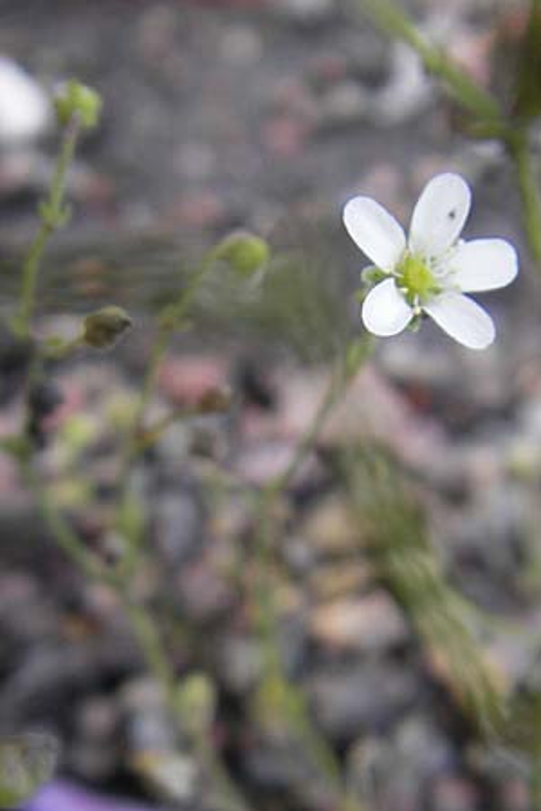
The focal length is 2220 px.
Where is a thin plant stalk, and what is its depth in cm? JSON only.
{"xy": [45, 229], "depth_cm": 11.9}
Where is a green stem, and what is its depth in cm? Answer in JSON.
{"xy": [150, 384], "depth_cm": 12.9}
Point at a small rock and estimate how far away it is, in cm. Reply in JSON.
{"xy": [361, 698], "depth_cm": 17.2}
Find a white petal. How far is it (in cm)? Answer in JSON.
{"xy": [439, 215], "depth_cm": 11.3}
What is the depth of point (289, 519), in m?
0.19
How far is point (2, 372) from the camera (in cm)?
20.5
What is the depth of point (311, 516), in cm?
18.8
